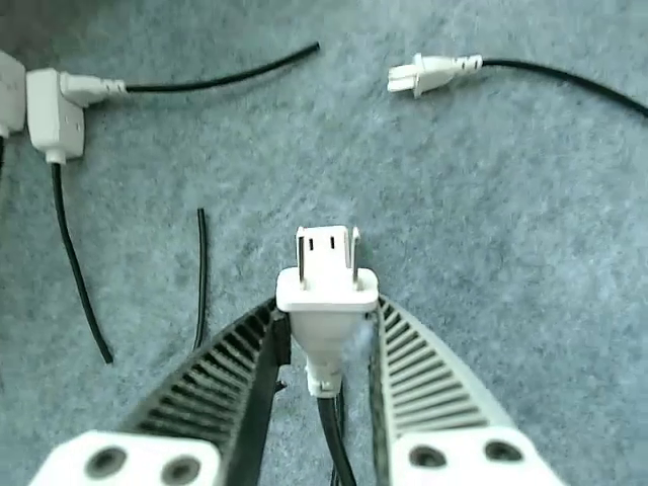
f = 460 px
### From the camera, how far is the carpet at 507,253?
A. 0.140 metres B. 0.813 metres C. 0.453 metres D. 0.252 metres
D

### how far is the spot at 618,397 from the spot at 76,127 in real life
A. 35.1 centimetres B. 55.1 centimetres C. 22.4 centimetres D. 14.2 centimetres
A

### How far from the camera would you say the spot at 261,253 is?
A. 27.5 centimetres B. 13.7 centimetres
A

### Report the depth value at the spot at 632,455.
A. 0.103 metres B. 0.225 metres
B

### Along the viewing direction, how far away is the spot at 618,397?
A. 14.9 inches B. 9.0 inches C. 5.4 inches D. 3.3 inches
B

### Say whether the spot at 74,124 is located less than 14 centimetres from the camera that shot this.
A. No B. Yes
A

